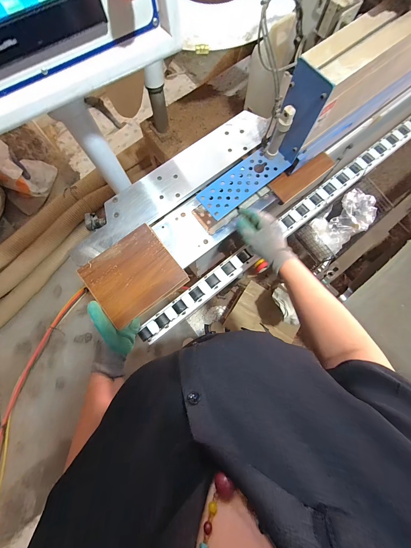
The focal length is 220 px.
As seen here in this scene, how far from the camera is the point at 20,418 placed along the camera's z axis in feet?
4.375

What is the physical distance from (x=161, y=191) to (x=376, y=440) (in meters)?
0.550

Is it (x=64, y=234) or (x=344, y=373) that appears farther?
(x=64, y=234)

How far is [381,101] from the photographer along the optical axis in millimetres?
543

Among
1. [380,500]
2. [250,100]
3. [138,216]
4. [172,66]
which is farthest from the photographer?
[172,66]

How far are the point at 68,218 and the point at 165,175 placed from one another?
1250 mm

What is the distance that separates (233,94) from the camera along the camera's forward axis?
3.194 ft

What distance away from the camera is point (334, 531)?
0.432 feet

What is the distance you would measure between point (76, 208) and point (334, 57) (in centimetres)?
155.6

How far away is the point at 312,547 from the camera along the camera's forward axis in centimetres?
12.5

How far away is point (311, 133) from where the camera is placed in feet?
1.423

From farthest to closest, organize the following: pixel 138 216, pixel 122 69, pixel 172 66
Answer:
pixel 172 66, pixel 138 216, pixel 122 69

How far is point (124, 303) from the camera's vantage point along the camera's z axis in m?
0.468

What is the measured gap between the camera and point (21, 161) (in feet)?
4.836

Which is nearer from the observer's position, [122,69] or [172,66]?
[122,69]

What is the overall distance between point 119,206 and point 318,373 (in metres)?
0.518

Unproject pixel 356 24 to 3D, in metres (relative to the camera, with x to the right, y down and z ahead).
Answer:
(0.245, -0.405, 0.354)

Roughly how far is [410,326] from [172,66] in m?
2.276

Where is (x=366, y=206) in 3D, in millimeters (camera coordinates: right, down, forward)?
(479, -200, 650)

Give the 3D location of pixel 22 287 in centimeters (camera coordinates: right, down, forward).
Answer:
(-124.2, 9.4, 148.6)

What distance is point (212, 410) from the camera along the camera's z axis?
208 millimetres

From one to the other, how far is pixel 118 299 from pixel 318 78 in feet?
1.738

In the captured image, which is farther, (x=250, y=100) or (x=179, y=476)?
(x=250, y=100)
